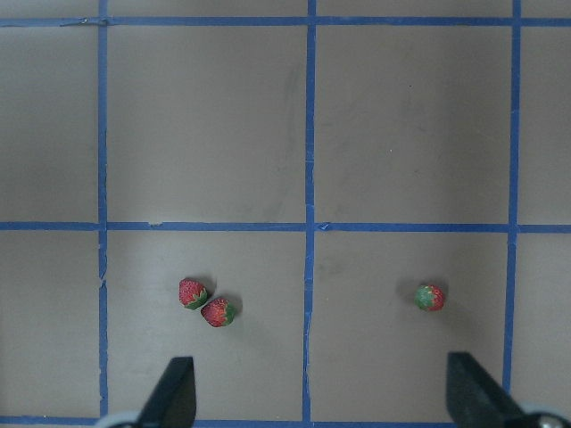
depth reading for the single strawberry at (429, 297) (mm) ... 461
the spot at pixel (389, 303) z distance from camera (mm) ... 489
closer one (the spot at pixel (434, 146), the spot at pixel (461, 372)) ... spot at pixel (461, 372)
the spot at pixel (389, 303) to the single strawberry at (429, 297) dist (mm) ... 49
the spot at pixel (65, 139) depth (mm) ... 483
